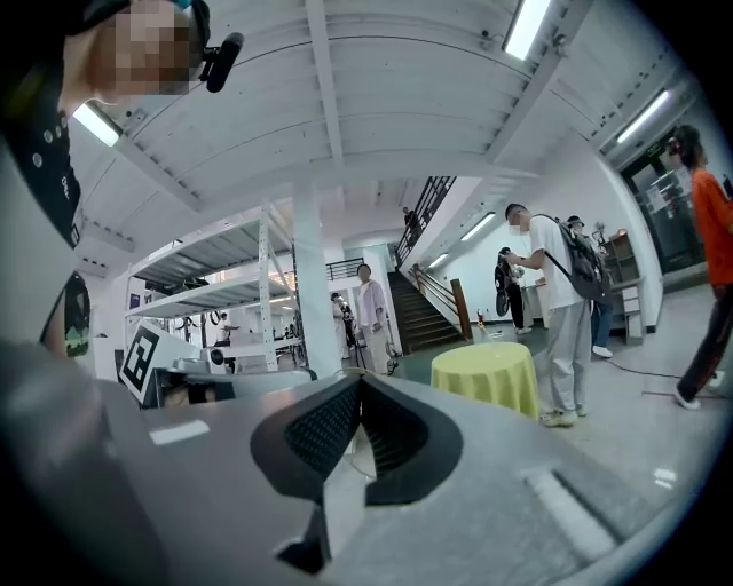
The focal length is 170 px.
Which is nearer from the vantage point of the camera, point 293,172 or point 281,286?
point 281,286

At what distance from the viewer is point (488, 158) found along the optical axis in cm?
166.2

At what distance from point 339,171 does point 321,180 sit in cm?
22.1

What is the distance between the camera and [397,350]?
10.424ft

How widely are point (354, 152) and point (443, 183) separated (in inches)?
92.55

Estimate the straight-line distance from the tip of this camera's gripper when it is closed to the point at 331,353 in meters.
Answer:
1.253

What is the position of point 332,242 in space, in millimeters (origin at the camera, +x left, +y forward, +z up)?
(1473, 7852, 2212)

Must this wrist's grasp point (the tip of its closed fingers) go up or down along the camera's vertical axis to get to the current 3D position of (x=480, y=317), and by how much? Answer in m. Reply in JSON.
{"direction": "down", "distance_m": 0.722}

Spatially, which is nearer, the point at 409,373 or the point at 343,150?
the point at 343,150

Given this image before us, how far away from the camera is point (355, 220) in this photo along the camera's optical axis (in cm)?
795.7

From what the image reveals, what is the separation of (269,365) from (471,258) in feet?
16.927

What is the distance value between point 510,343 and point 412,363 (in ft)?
5.893

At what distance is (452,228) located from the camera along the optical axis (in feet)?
11.584

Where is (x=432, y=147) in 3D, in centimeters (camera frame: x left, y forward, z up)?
(-80.6, 163.1, 168.7)

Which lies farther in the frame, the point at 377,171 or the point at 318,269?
the point at 377,171

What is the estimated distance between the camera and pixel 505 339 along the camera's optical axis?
91.29 inches

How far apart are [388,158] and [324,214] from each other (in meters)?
7.026

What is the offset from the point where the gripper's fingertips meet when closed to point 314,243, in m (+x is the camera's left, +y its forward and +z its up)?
(0.419, 1.317, 0.448)

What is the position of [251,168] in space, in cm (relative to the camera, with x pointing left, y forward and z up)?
(125.0, 148.7, 133.8)

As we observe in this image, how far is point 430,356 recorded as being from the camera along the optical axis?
264.3 centimetres

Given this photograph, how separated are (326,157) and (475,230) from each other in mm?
3282

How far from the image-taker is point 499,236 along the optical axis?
3171 mm

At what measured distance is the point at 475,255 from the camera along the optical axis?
417.5cm

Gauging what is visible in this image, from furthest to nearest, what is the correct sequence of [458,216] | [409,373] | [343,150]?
[458,216] > [409,373] > [343,150]

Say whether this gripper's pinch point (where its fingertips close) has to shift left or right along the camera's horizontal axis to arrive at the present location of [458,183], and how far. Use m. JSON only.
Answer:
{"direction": "right", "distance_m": 1.580}

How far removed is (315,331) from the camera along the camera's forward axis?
1.269 metres

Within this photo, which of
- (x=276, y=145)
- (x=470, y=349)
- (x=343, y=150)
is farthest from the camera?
(x=343, y=150)
